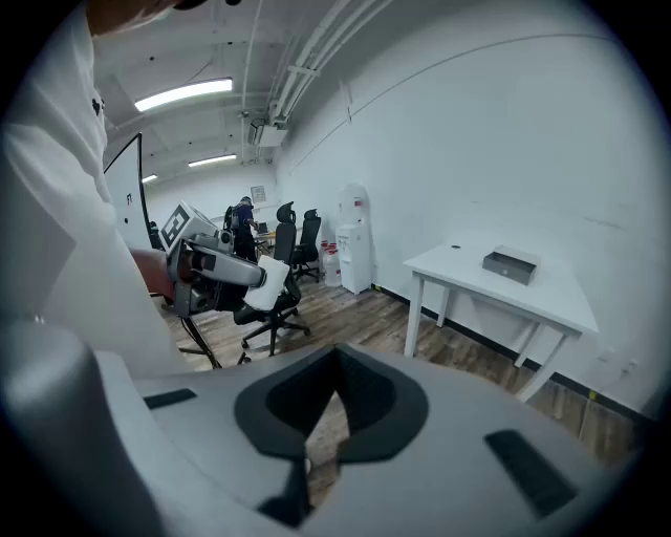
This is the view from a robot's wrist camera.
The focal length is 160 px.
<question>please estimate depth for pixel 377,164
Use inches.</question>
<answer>48.6 inches</answer>
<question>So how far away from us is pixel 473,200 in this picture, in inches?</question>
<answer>29.0 inches</answer>
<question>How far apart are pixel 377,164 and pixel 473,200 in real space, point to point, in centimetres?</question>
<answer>85.1 centimetres</answer>
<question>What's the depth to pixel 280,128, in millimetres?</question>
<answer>2095 millimetres</answer>
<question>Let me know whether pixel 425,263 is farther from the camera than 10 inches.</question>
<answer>Yes</answer>
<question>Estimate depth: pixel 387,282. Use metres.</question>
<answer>1.655 metres</answer>
